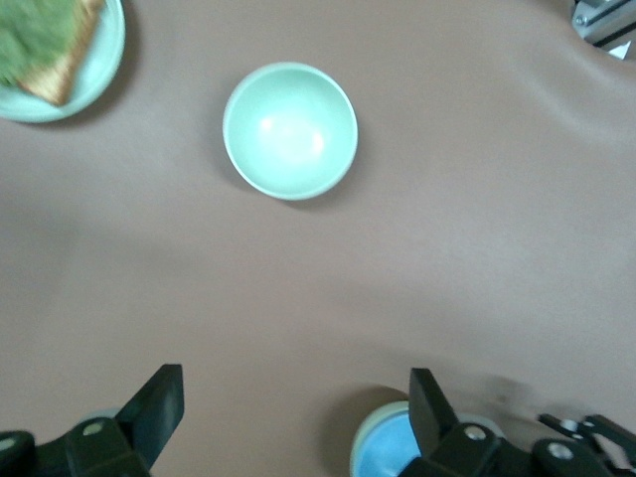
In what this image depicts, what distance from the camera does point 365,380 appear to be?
0.47 metres

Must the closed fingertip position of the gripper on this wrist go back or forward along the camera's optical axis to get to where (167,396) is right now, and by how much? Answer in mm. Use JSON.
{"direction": "back", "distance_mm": 28}

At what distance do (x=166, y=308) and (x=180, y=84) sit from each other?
255 mm

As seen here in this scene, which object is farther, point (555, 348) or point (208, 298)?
point (555, 348)

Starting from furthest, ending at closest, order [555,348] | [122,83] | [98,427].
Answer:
[555,348] > [122,83] > [98,427]

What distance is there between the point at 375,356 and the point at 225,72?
14.86 inches

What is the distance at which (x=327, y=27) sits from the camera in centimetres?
43.8

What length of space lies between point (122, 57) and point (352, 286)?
14.42 inches

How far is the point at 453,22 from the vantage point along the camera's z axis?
45.0cm

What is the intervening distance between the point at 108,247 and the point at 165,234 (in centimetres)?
6.6

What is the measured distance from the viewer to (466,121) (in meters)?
0.46

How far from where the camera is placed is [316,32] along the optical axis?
43.8cm

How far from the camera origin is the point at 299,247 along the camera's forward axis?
45.5 cm

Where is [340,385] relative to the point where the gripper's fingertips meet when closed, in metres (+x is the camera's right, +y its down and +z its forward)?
(0.034, 0.112, 0.307)

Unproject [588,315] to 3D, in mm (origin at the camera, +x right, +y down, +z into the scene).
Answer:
(345, 94, 492)

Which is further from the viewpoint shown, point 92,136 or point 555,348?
point 555,348

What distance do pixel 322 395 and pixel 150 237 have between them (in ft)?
0.91

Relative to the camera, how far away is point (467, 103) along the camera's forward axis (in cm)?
45.8

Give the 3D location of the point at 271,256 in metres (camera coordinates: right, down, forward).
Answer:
(-0.058, 0.017, 0.453)

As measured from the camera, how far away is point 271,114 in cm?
42.7

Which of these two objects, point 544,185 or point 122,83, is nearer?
point 122,83

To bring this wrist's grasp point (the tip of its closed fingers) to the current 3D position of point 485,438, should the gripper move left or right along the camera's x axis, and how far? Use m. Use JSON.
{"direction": "right", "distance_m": 0.054}

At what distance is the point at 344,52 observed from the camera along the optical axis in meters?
0.44

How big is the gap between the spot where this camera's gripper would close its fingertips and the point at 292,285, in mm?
294

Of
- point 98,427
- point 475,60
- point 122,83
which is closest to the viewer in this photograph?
point 98,427

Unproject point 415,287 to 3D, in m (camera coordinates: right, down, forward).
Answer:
(0.116, 0.055, 0.470)

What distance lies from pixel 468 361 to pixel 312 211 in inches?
10.70
